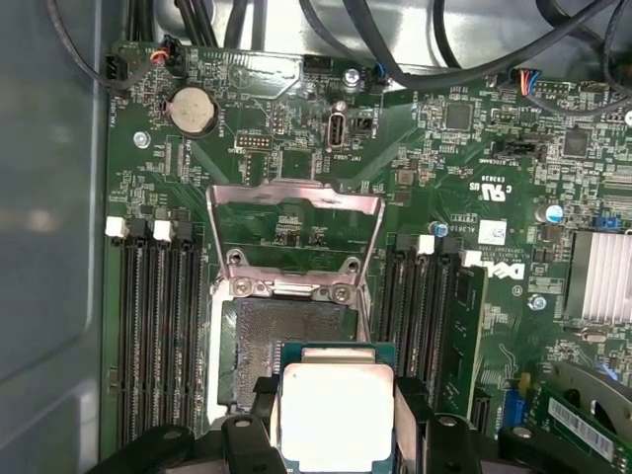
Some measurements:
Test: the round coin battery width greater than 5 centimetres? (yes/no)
No
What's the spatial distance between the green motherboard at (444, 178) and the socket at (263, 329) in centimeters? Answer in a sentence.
The distance from the green motherboard to the socket is 11.4 centimetres.
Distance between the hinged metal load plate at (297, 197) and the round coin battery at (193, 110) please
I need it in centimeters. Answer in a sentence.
Going straight from the hinged metal load plate to the round coin battery covers 6.2 centimetres.
